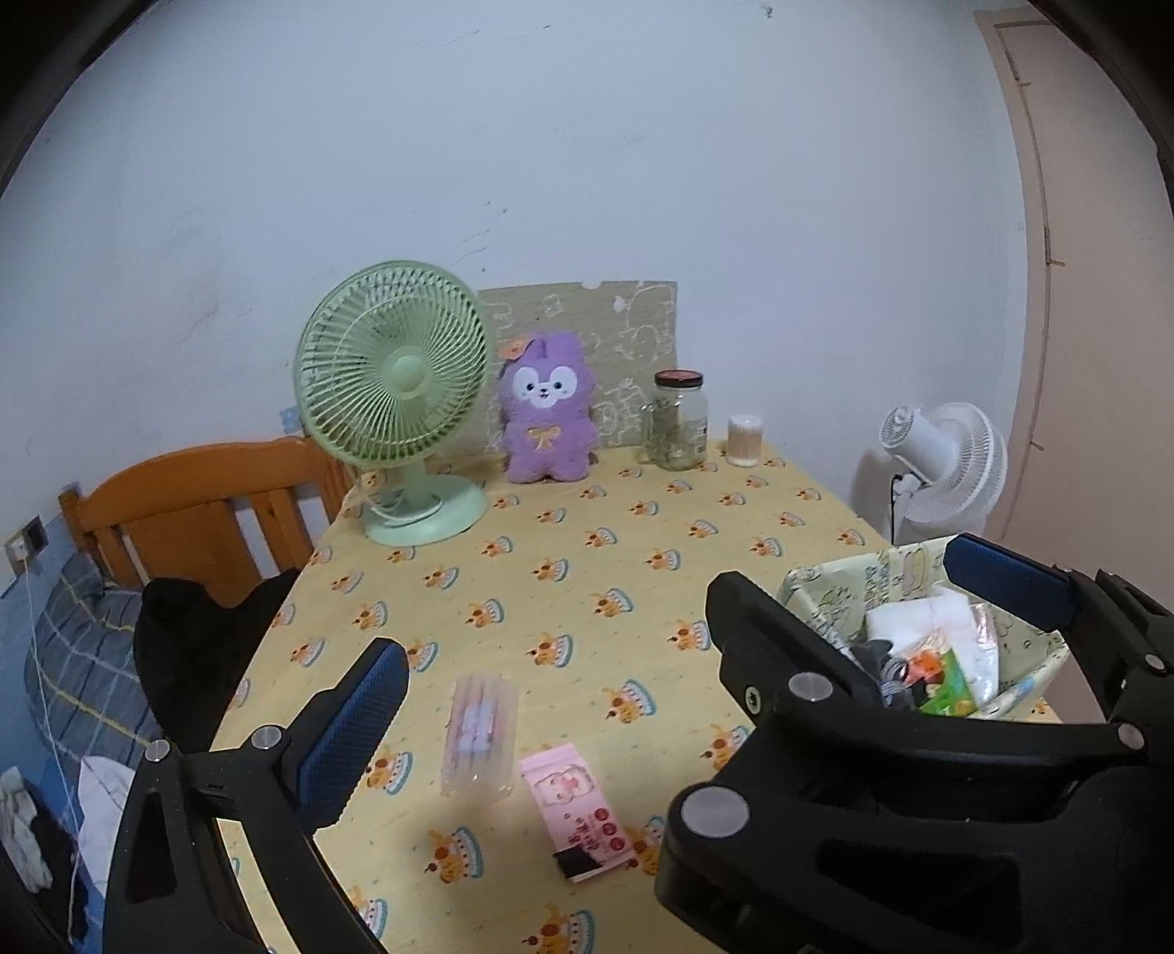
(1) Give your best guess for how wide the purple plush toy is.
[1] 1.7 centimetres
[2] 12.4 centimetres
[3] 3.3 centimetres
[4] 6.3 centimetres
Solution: 2
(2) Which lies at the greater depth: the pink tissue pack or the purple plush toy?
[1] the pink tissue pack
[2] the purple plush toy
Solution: 2
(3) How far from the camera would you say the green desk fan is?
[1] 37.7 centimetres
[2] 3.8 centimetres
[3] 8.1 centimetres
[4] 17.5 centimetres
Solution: 1
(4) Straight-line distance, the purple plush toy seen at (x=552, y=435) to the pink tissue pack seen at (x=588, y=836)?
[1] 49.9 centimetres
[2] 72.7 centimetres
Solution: 1
